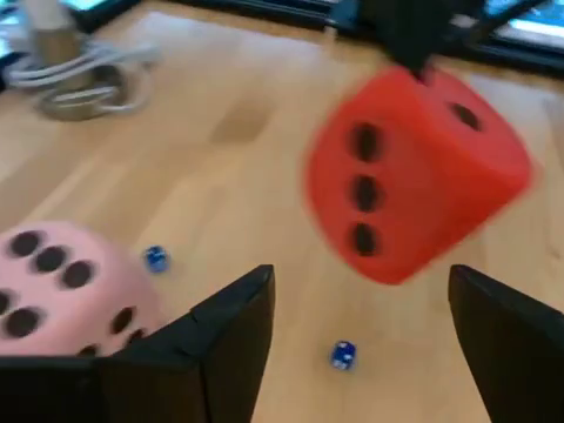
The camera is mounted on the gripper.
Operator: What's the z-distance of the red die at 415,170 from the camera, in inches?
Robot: Approximately 6 in.
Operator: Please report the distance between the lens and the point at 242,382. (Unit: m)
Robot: Approximately 0.08 m.
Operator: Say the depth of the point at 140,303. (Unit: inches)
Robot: Approximately 9 in.
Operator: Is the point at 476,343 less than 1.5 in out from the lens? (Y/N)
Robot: N.
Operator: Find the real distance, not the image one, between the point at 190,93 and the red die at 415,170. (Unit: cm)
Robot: Approximately 38 cm.
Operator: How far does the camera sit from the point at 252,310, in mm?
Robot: Approximately 84 mm.
